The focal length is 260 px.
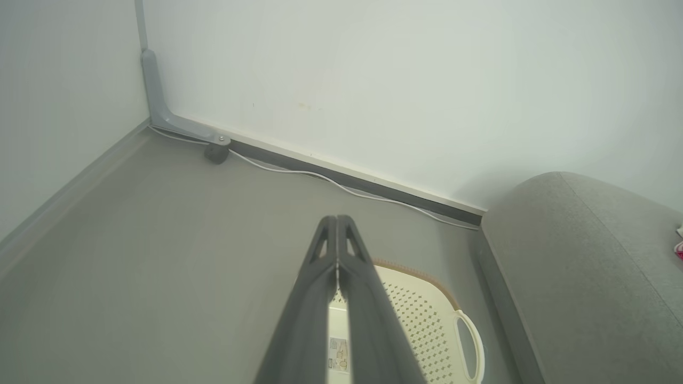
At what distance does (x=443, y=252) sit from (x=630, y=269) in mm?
429

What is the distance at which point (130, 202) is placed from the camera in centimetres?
59.1

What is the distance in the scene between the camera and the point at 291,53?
0.610m

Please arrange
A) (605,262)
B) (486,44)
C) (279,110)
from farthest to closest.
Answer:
(279,110) > (486,44) > (605,262)

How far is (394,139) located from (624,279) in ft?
1.830

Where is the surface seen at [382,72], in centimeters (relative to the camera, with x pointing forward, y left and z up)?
(62.4, -9.1, 31.1)

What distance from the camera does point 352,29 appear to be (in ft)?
1.857

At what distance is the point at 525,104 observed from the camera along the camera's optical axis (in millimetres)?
646

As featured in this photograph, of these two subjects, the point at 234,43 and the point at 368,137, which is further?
the point at 368,137

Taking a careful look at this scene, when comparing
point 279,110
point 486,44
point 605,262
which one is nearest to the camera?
point 605,262

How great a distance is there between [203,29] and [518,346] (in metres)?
0.995

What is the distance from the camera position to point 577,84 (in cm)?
59.8

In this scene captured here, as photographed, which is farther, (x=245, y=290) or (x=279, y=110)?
(x=279, y=110)

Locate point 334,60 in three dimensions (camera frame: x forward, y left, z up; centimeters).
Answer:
(61.2, 2.2, 33.6)

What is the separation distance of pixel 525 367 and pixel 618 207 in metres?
0.373

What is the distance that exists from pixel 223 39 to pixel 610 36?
33.68 inches

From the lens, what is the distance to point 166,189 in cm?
64.8

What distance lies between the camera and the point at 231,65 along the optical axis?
639 mm

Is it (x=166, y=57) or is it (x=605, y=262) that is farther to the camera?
(x=166, y=57)

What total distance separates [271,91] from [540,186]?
0.708 m

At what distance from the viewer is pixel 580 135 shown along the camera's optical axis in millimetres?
685

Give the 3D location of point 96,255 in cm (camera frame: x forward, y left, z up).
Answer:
(49.1, 48.9, -10.5)

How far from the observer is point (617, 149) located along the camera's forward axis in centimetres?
69.9
